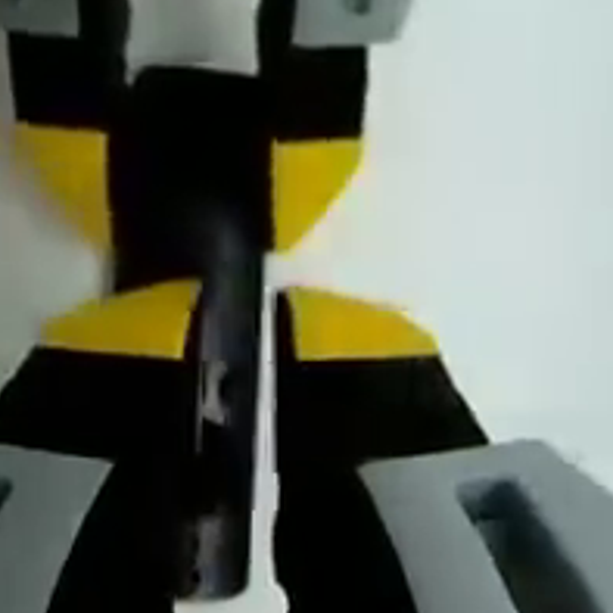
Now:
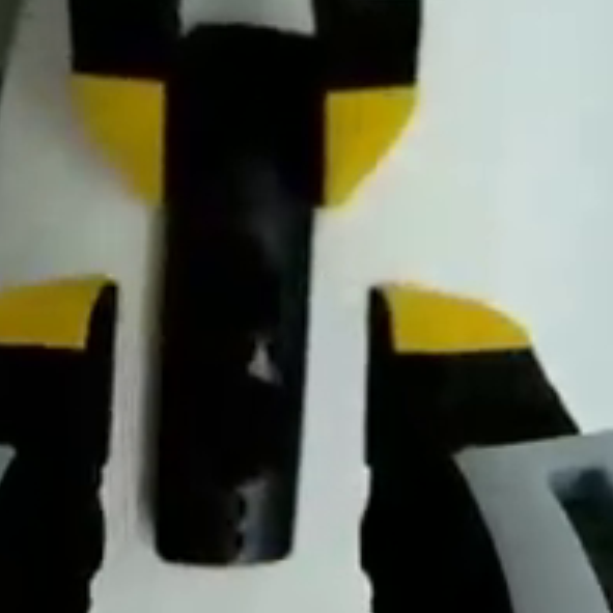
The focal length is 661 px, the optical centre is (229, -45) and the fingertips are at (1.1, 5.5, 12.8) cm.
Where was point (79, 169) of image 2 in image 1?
[27, 215]
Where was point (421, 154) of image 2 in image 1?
[369, 196]
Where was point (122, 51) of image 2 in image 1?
[63, 102]
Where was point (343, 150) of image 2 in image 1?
[291, 199]
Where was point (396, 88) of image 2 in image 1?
[341, 141]
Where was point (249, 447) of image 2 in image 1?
[203, 486]
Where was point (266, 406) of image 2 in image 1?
[209, 445]
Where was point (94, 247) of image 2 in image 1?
[44, 292]
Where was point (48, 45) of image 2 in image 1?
out of view
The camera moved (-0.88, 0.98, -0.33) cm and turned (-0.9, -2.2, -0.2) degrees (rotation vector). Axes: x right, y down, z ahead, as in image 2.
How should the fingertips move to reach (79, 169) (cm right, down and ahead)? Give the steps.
In image 1: (27, 215)
Lens distortion: too large to triangulate
Estimated depth ≈ 18.4 cm
Right of the camera ≈ -4.4 cm
Down from the camera ≈ 6.3 cm
Offset = (right, down, depth) − fingertips = (-4.4, 6.3, 18.4) − (1.1, 5.5, 12.8) = (-5.5, 0.8, 5.6) cm
Would closing now pinch that exact spot? no
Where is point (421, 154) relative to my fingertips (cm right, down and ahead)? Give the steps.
In image 1: (369, 196)
Lens distortion: too large to triangulate
Estimated depth ≈ 19.5 cm
Right of the camera ≈ 6.0 cm
Down from the camera ≈ 6.3 cm
Offset = (right, down, depth) − fingertips = (6.0, 6.3, 19.5) − (1.1, 5.5, 12.8) = (4.9, 0.8, 6.7) cm
Would closing now pinch that exact spot? no
